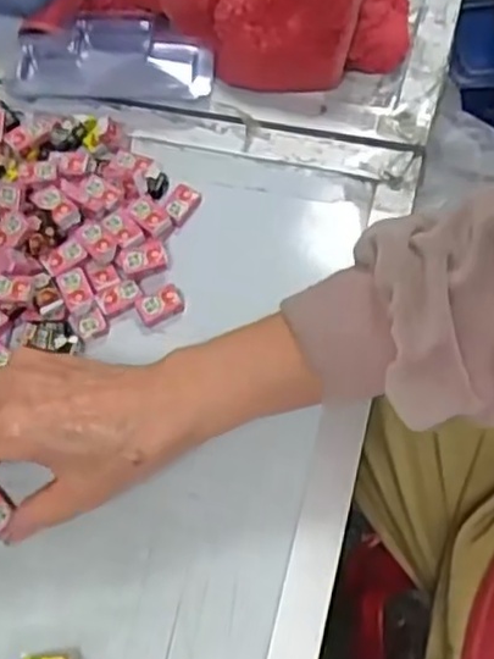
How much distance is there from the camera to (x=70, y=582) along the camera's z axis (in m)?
0.40

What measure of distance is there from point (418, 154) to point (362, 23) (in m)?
0.09

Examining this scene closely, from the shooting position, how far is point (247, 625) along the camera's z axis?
0.39 m

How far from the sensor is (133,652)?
0.39 m

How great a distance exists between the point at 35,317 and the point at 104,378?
0.10m

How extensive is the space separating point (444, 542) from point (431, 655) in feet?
0.23

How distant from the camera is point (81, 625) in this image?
0.39m

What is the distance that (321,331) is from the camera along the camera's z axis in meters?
0.38

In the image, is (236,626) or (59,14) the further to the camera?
(59,14)

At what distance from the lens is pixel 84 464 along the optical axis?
14.58 inches

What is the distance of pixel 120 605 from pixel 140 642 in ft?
0.07

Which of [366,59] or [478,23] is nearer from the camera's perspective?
[366,59]

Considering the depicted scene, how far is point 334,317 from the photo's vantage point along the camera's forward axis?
0.38 m

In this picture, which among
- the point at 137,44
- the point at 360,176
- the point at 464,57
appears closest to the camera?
the point at 360,176

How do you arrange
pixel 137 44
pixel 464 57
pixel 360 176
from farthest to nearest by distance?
pixel 464 57, pixel 137 44, pixel 360 176

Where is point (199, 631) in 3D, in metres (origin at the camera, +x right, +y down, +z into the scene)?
(-0.024, 0.150, 0.389)

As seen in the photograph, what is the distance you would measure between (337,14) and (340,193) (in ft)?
0.36

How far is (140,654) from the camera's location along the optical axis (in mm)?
385

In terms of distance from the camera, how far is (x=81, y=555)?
409 millimetres

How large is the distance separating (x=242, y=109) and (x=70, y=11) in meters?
0.14

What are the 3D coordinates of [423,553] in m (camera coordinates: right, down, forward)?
(0.116, 0.147, 0.521)

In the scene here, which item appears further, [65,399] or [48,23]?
[48,23]

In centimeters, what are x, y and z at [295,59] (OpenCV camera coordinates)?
(3.2, -17.6, 51.8)
